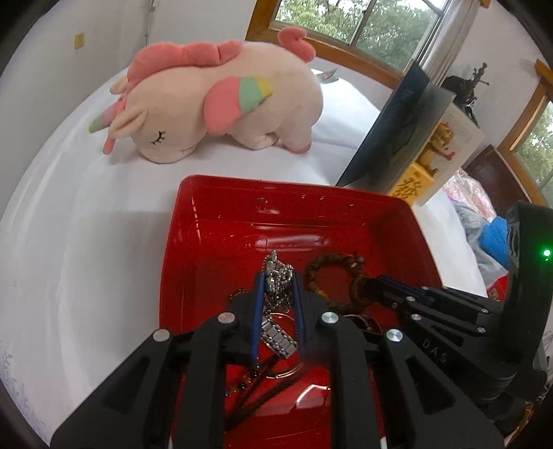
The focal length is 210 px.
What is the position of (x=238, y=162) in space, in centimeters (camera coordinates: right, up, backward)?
(-5.3, 9.0, -28.2)

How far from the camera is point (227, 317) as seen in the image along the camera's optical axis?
76mm

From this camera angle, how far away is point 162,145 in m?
0.21

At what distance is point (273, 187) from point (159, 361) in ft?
0.54

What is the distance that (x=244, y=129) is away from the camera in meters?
0.25

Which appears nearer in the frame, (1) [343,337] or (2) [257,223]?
(1) [343,337]

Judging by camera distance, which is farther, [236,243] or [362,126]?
[362,126]

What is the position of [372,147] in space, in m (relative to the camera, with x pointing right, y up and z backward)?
(0.125, 0.105, -0.245)

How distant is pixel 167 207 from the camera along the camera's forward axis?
21.5 cm

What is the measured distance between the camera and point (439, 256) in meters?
0.29

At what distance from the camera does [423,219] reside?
33.8 cm

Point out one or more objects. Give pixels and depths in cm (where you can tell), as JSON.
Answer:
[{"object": "silver watch", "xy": [280, 340], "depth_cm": 15.5}, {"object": "brown wooden ring", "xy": [358, 287]}, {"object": "pink plush unicorn", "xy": [214, 100], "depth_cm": 17.9}, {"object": "open book", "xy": [408, 124], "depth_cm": 22.2}, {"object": "brown bead bracelet", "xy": [332, 263]}, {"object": "silver chain necklace", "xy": [278, 273]}]

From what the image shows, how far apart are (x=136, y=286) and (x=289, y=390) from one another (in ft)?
0.55

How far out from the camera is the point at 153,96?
156mm

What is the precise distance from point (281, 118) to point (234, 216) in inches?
5.57

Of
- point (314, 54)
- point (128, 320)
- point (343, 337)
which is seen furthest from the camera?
point (314, 54)

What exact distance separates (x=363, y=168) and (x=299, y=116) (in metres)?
0.12

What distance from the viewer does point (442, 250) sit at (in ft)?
1.00
